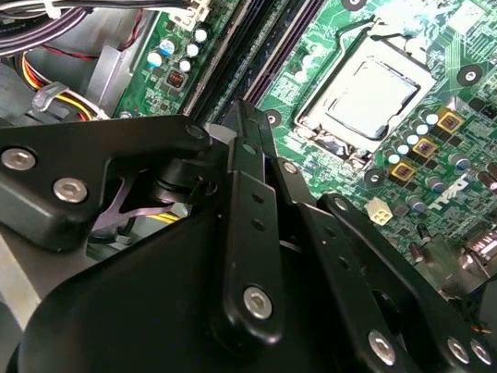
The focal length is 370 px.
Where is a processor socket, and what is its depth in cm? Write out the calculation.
Pixel: (379, 83)
Edges: (333, 135), (403, 53)
Size in the image = √((403 - 333)² + (135 - 53)²) = 108 px
Actual size ≈ 5.5 cm
Distance from the camera = focal length × actual size / size in the image = 370 × 5.5 / 108 = 18.8 cm
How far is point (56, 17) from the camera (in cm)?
14.1
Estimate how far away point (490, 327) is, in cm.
17.9
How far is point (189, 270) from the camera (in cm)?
7.1
